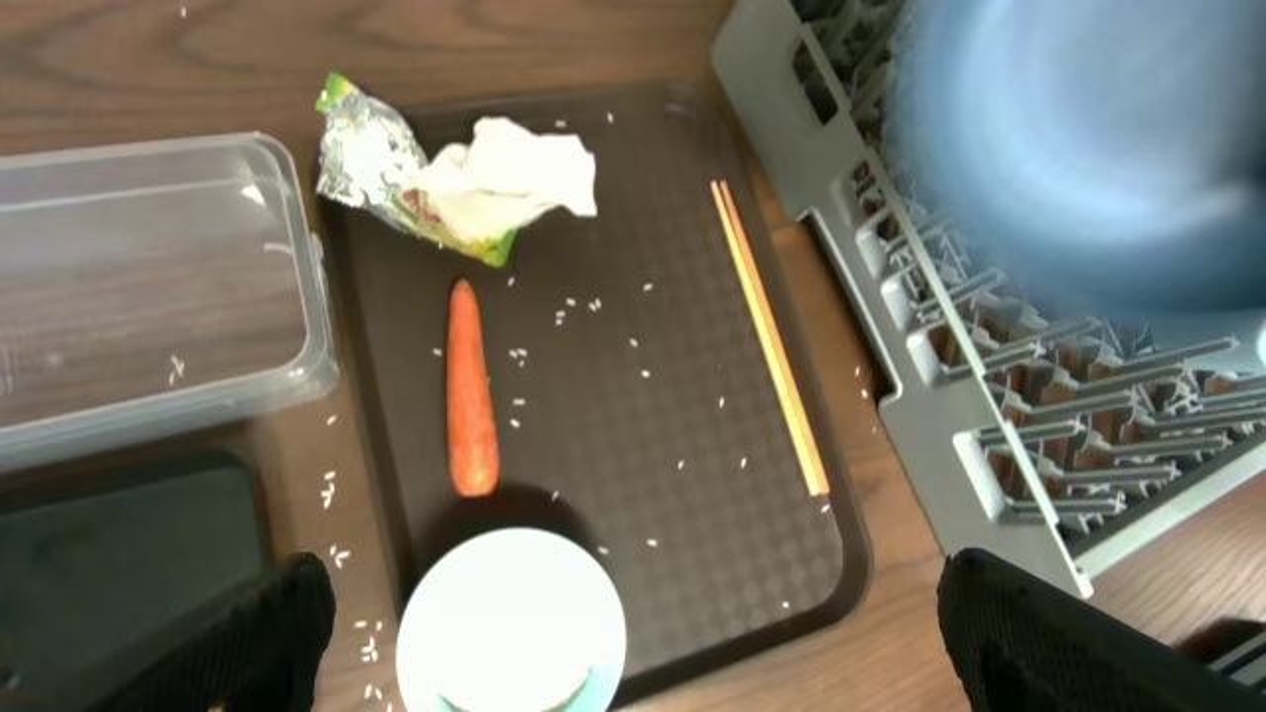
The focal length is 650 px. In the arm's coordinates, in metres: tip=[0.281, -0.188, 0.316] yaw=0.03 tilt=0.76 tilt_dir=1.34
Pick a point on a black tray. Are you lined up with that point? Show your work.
Black tray: pixel (736, 560)
Where the gripper would land if lowered vertically: (513, 548)
Error right in the picture: about 0.149 m
Error up in the picture: about -0.007 m
Picture right, in the arm's axes = (cos(yaw), sin(yaw)) = (cos(0.03), sin(0.03)) = (1.000, 0.030)
Picture up, in the arm's axes = (-sin(yaw), cos(yaw)) = (-0.030, 1.000)
Move = error right * picture right + error up * picture up = 0.149 * (1.000, 0.030) + (-0.007) * (-0.030, 1.000) = (0.149, -0.003) m
Target = tip + move = (0.281, -0.188) + (0.149, -0.003) = (0.430, -0.191) m
Length of the move = sqrt(0.149^2 + (-0.003)^2) = 0.149 m
Lined up (within 0.02 m)? 0.149 >= 0.02, so no
